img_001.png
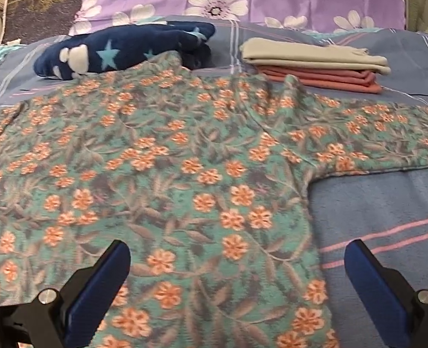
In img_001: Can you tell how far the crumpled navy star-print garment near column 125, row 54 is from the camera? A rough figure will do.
Approx. 0.40 metres.

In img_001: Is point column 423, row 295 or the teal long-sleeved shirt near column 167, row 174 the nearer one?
Point column 423, row 295.

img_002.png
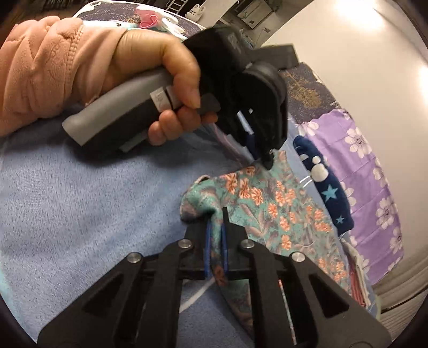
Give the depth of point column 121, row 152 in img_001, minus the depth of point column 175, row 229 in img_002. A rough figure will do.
0.15 metres.

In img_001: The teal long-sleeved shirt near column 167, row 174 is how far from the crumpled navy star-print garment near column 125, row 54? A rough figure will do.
Approx. 0.29 metres.

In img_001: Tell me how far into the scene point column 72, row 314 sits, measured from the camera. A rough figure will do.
Approx. 0.06 metres.

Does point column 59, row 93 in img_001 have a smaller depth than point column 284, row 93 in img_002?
No.

